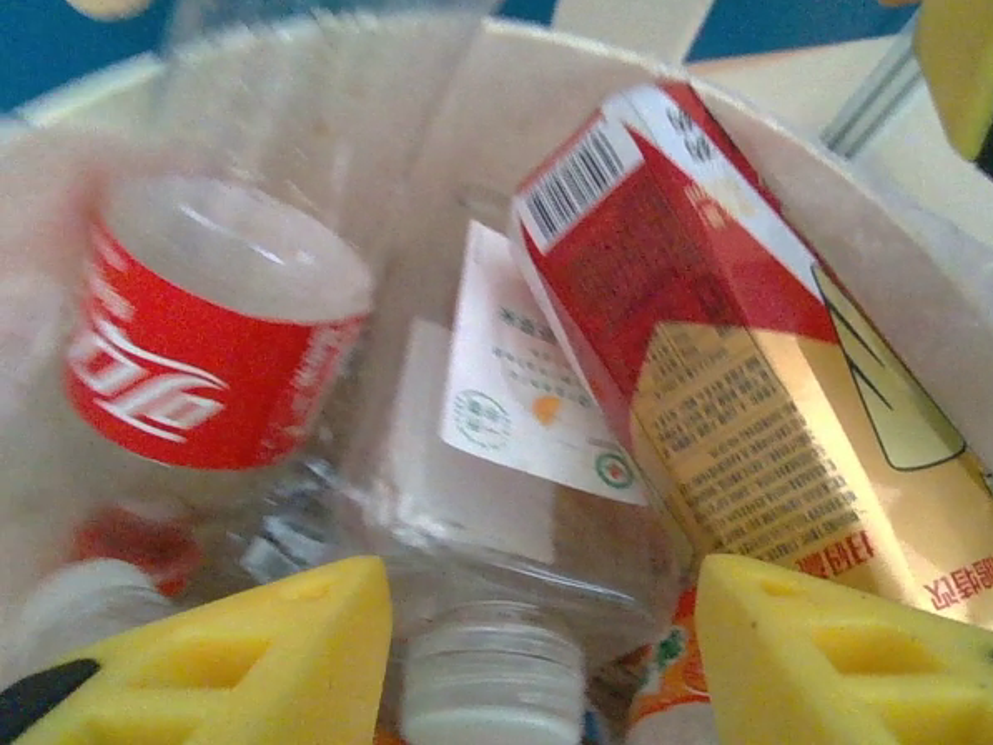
move to the red-labelled bottle located at x=202, y=365 in tool frame: 72 mm left, 8 mm up, 53 mm forward
